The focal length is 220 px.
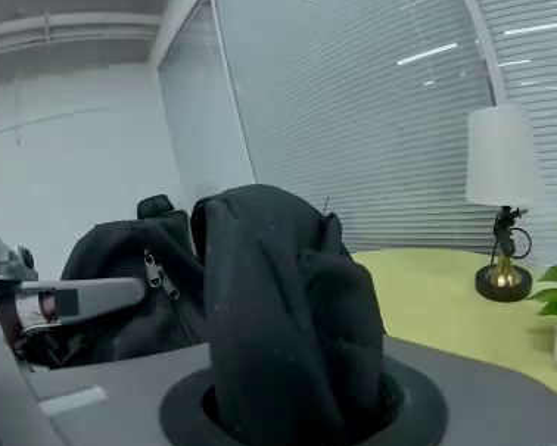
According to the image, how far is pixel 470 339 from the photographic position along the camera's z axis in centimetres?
28.6

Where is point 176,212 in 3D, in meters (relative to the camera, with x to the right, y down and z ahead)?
(-0.953, -0.088, 2.017)

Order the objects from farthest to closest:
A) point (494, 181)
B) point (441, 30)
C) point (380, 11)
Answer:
1. point (380, 11)
2. point (441, 30)
3. point (494, 181)

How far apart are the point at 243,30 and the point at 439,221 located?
4.095ft

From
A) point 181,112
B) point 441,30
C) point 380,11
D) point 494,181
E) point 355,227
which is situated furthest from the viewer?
point 181,112

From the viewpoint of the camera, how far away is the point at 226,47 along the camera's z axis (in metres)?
1.038

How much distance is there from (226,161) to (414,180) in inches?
42.93

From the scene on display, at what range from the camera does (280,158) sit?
1014 mm

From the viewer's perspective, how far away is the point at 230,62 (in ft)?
3.447

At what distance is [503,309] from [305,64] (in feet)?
3.259

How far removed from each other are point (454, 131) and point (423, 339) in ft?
1.824

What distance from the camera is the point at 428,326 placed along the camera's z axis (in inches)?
14.37

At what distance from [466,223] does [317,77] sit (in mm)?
738

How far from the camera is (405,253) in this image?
67.8 cm

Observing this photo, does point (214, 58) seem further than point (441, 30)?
Yes

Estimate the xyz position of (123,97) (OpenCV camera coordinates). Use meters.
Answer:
(-1.536, -1.166, 1.782)

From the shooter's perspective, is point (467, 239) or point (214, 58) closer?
point (467, 239)

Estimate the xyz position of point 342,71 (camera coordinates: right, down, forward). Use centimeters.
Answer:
(21.4, -53.8, 66.4)

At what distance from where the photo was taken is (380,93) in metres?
0.603

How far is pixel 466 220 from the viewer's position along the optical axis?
53.5 cm

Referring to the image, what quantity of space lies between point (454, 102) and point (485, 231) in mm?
398

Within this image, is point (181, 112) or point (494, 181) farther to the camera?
point (181, 112)

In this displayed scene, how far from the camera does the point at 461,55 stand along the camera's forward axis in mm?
389
